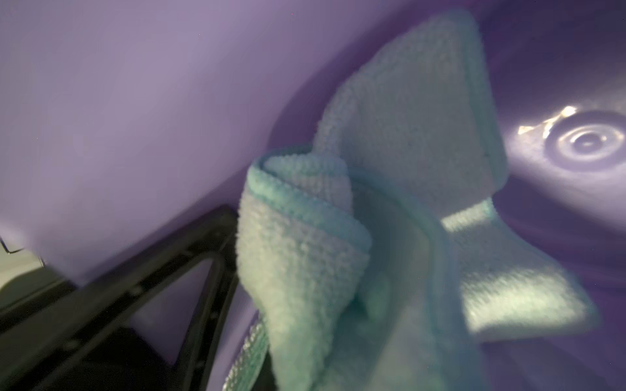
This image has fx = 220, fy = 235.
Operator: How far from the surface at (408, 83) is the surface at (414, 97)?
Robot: 0.5 cm
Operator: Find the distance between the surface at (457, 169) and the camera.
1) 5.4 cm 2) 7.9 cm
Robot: 2) 7.9 cm
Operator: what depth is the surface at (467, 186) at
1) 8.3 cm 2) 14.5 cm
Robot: 1) 8.3 cm
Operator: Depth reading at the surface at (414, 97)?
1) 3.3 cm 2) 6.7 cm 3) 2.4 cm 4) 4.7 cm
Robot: 2) 6.7 cm
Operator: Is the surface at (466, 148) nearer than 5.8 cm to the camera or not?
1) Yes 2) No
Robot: 2) No
